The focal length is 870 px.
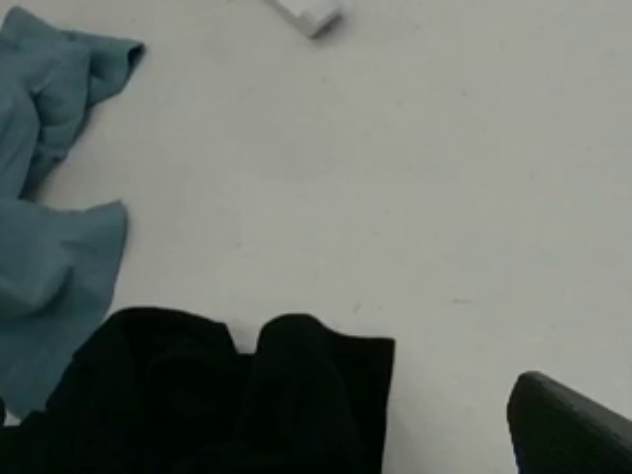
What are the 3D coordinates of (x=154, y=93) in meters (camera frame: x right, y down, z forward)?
(-0.130, -0.115, 0.690)

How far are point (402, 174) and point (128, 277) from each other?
8.05 inches

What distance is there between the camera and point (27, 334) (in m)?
0.561

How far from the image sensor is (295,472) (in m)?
0.398

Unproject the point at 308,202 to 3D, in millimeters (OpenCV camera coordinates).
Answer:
(-6, -22, 571)

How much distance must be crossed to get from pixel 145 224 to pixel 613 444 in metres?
0.537

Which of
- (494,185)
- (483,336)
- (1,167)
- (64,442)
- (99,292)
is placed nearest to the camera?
(64,442)

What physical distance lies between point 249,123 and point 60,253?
16.4cm

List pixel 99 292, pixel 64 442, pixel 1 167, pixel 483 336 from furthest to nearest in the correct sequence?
pixel 1 167, pixel 99 292, pixel 483 336, pixel 64 442

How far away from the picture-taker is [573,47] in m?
0.548

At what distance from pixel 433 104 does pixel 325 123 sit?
0.076 m

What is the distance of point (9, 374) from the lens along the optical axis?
1.811 ft

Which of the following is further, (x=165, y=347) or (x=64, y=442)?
(x=165, y=347)

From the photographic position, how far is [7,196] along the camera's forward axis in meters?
0.638

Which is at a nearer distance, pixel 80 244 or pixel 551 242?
pixel 551 242

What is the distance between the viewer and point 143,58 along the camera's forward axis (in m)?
0.717

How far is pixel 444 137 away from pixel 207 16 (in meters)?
0.261

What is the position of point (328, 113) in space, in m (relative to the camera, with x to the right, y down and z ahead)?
(0.008, -0.085, 0.603)

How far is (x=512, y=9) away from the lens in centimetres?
58.3

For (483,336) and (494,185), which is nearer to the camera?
(483,336)

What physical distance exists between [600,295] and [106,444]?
26.4cm

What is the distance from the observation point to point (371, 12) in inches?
25.01

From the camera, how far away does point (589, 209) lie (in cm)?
48.9
